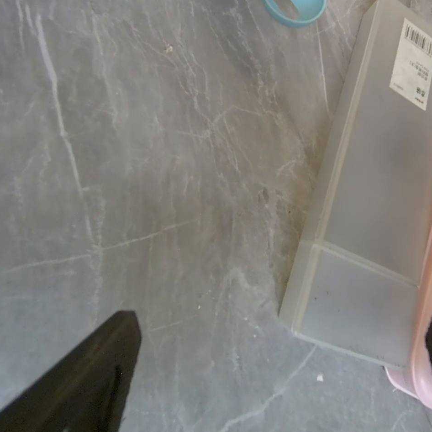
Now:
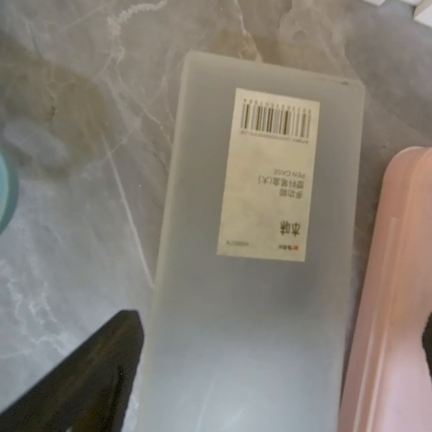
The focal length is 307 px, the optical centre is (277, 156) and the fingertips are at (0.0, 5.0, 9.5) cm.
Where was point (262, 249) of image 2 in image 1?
[408, 95]
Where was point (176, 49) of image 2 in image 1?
out of view
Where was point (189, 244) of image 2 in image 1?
[377, 76]
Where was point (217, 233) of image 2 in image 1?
[390, 77]
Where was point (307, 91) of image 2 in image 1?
out of view
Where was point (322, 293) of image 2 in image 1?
[431, 130]
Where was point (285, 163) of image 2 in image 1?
[421, 61]
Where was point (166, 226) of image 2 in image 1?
[366, 64]
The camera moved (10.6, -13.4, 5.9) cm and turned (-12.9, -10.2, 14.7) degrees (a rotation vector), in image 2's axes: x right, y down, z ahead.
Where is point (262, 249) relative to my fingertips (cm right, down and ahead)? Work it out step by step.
Same point in image 1: (408, 95)
Lens distortion: small
With the camera's turn undone = (408, 95) rotated by (12.9, 10.2, -14.7) degrees = (460, -38)
Disparity in y = -38 - 249 = -287 px
Pixels from centre = -38 - 156 = -194 px
Depth = (focal length * move down - pixels from centre * move ahead) / disparity = (307 * (-13.4) - (-194) * 5.9) / (-287) = (-4113.8 - (-1144.6)) / (-287) = -2969.2 / (-287) = 10.3 cm
Right of the camera ~ -0.5 cm
Down from the camera ~ 2.9 cm
From the fingertips = (right, down, depth) - fingertips = (-0.5, 2.9, 10.3) - (0.0, 5.0, 9.5) = (-0.5, -2.1, 0.8) cm
Between the fingers? no
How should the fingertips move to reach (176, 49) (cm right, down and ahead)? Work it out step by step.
Same point in image 1: out of view, so can't triangulate
Depth by eye ~ 13.4 cm
Right of the camera ~ -4.4 cm
Down from the camera ~ -4.4 cm
From the fingertips = (right, down, depth) - fingertips = (-4.4, -4.4, 13.4) - (0.0, 5.0, 9.5) = (-4.4, -9.4, 3.9) cm
Between the fingers? no
